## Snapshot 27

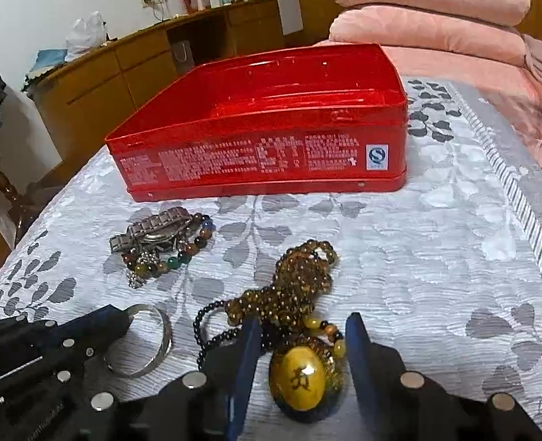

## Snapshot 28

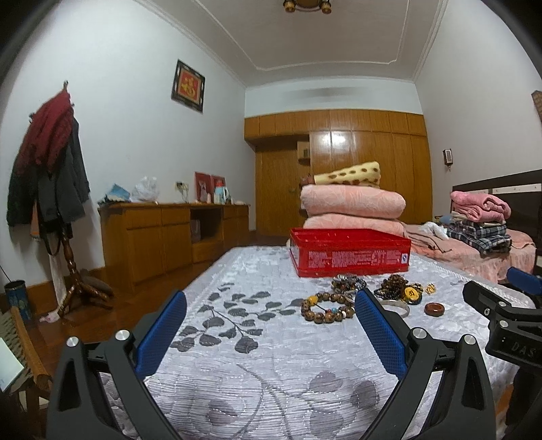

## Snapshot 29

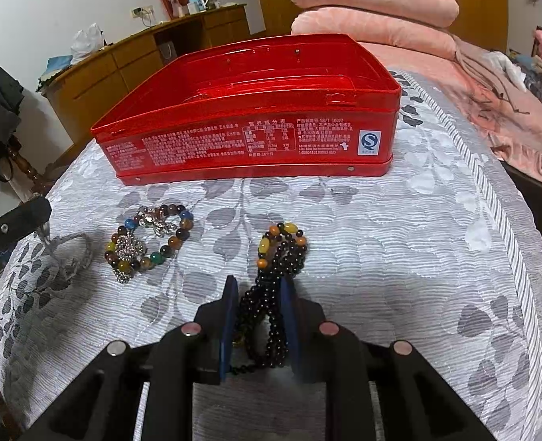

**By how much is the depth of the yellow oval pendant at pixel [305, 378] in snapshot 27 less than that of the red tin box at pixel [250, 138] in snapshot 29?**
4.4cm

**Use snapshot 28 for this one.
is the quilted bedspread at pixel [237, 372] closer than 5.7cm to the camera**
no

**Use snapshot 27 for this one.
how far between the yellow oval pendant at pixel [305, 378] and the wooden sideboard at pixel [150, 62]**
190.6cm

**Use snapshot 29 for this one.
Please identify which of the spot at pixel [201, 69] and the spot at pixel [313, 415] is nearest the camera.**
the spot at pixel [313, 415]

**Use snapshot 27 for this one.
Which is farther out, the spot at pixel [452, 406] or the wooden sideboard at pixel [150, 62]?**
the wooden sideboard at pixel [150, 62]

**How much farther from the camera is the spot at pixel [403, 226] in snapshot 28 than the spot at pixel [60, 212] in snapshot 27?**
83.2cm

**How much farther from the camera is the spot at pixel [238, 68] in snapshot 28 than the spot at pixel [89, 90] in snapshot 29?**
195.9cm

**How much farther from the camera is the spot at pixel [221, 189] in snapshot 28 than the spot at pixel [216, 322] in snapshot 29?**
249.8cm

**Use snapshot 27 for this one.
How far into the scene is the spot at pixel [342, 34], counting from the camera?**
84.8cm

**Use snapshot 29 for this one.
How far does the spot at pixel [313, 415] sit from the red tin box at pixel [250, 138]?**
16.2cm

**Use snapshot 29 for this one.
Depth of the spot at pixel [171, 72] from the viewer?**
27.4cm

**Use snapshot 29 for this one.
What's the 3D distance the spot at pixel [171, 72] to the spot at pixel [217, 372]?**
34.9cm

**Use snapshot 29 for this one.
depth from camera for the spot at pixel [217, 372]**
6.2cm

